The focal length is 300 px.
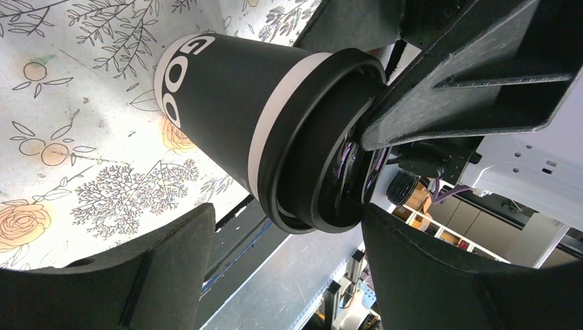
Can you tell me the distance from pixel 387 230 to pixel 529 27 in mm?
88

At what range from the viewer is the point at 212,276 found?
12.31 inches

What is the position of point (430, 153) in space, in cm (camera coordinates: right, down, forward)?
(16.3, -1.7, 35.1)

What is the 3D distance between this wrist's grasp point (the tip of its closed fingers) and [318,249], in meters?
0.421

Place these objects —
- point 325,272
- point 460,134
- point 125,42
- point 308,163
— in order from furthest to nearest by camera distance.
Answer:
point 325,272 → point 125,42 → point 460,134 → point 308,163

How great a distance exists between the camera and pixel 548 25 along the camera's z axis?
105 mm

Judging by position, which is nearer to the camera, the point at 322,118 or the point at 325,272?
the point at 322,118

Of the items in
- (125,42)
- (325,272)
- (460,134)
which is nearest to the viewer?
(460,134)

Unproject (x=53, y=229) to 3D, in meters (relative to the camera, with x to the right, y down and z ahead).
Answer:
(-0.137, 0.035, 0.168)

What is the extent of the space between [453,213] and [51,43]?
195.56 inches

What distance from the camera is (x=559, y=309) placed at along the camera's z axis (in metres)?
0.043

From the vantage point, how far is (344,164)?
11.9cm

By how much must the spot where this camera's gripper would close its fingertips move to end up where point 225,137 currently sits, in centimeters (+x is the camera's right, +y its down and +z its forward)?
(-2.6, -3.1, -2.5)

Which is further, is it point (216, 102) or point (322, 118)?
point (216, 102)

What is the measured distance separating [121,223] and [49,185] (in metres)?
0.054

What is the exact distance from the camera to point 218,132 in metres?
0.127

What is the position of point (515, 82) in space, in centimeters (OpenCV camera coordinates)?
(8.2, -3.2, 10.8)

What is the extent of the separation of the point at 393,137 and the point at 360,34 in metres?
0.094

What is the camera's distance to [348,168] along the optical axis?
0.407ft

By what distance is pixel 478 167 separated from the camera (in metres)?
0.322

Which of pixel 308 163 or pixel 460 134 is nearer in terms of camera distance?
pixel 308 163

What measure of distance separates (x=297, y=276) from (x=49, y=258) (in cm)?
40.6

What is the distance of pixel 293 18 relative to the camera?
0.235 m

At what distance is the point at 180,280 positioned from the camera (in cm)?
10.2

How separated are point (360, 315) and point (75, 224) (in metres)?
0.996

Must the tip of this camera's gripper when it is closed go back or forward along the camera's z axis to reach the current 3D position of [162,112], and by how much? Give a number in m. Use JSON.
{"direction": "forward", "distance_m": 0.036}

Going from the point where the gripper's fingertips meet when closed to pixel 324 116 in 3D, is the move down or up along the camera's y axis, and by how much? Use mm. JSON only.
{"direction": "up", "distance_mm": 37}
